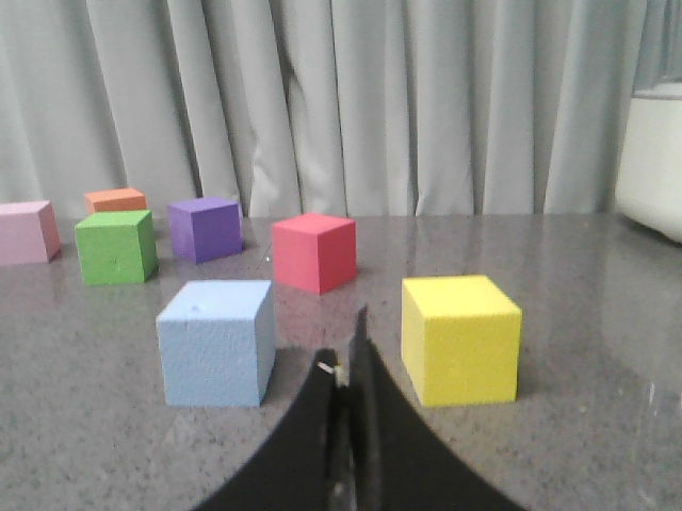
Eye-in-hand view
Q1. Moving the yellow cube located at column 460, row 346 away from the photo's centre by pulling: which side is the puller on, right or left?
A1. Right

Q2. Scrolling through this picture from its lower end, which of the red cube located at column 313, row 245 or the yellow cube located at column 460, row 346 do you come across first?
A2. The yellow cube

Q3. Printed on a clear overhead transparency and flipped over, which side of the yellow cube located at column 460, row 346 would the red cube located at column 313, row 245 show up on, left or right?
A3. Right

